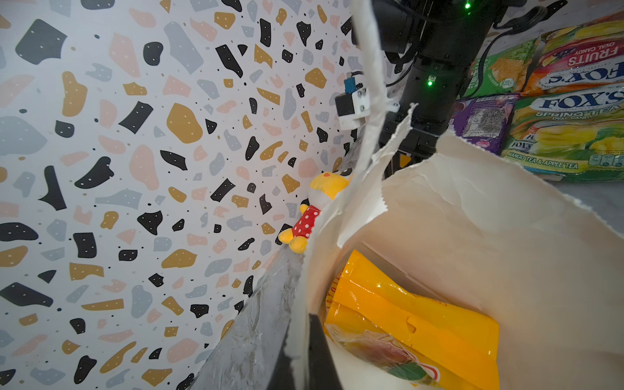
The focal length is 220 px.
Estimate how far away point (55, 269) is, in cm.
35.1
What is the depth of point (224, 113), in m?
0.445
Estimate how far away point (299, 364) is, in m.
0.067
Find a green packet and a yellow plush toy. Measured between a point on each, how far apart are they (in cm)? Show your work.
Green packet: pixel (505, 65), depth ≈ 39.9 cm
Yellow plush toy: pixel (328, 183), depth ≈ 45.2 cm
Difference across the image ≈ 37.7 cm
Depth difference = 45.2 − 39.9 = 5.3 cm
Distance = √(difference across the image² + depth difference²) = √(37.7² + 5.3²) = 38.1 cm
